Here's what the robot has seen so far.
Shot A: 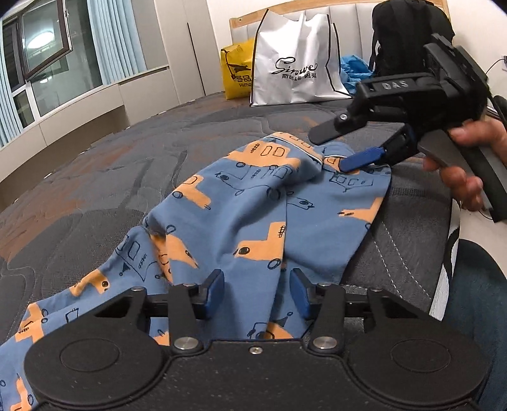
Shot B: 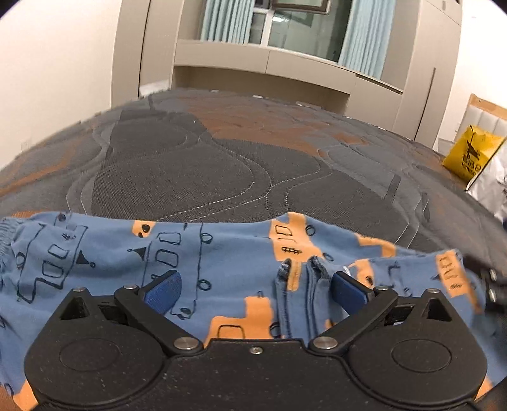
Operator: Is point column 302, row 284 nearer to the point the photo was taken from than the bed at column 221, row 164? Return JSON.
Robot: {"value": true}
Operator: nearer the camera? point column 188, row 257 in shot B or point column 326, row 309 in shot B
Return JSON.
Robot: {"value": "point column 326, row 309 in shot B"}
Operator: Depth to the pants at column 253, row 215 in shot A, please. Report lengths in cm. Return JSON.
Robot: {"value_cm": 20.8}
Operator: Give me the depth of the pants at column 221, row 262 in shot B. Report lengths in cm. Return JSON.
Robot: {"value_cm": 15.8}
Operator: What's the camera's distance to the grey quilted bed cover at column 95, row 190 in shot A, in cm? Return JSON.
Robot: {"value_cm": 41.7}
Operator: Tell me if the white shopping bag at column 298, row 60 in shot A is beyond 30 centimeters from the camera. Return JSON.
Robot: {"value": true}
